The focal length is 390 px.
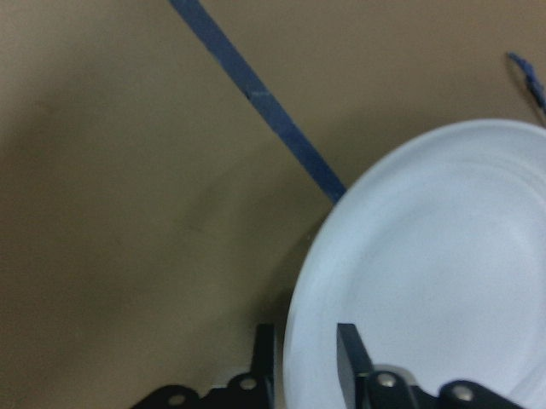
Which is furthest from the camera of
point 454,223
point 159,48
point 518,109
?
point 518,109

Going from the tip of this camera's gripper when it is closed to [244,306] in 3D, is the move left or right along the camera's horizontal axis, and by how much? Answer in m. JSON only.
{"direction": "left", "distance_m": 0.029}

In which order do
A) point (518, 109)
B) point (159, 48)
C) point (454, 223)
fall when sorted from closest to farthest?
point (159, 48)
point (454, 223)
point (518, 109)

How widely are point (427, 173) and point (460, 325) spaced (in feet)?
0.289

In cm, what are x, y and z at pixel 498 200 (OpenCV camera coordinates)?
(11.3, -0.2, 20.1)

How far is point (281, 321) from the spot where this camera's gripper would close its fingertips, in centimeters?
5.2

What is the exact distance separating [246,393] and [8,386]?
5.71 inches

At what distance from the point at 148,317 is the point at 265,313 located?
5.9 centimetres

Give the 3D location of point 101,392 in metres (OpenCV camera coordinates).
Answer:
(-0.088, 0.095, 0.197)

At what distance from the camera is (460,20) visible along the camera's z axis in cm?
20.5

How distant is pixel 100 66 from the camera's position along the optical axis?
175 millimetres

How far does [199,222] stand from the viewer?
193 millimetres

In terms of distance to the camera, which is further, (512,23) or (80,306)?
(512,23)

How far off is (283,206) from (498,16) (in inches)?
6.03

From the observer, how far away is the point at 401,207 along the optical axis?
0.628 feet

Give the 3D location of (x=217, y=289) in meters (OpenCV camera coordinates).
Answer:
(-0.030, 0.043, 0.200)

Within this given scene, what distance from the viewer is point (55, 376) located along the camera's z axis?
0.191 m

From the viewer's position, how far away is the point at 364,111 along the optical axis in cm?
20.2

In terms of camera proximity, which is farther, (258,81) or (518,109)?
(518,109)

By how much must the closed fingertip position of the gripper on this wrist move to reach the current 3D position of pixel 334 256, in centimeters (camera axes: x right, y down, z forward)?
(1.5, -3.4, 2.4)

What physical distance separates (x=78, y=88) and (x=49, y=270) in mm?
85

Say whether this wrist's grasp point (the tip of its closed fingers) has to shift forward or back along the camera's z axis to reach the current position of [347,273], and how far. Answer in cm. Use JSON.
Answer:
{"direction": "forward", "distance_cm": 2.9}

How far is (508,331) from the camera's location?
220mm

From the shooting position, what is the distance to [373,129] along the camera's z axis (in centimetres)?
20.5

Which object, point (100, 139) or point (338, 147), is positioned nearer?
point (100, 139)

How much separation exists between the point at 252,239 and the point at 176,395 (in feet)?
0.313

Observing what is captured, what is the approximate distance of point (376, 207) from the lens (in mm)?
187
